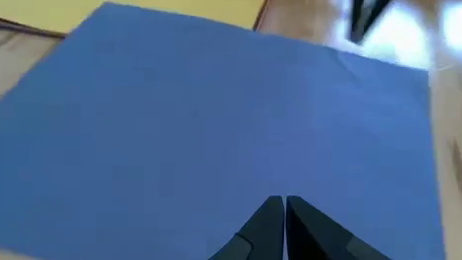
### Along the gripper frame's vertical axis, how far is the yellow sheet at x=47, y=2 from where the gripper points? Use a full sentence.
In gripper coordinates, the vertical delta from the gripper's pointing axis to the yellow sheet at x=47, y=2 is 0.091 m up.

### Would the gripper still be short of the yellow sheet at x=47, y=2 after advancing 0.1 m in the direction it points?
Yes.

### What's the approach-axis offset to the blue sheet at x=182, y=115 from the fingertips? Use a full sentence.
In the pointing direction, the distance still to close between the jaws and the blue sheet at x=182, y=115 is 0.127 m.

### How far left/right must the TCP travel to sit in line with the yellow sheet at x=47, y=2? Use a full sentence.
The side offset from the fingertips to the yellow sheet at x=47, y=2 works out to 0.210 m to the left.

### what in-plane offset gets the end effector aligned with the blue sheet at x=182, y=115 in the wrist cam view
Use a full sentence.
Relative to where the gripper currently aims, the blue sheet at x=182, y=115 lies 0.063 m to the left and 0.005 m up.

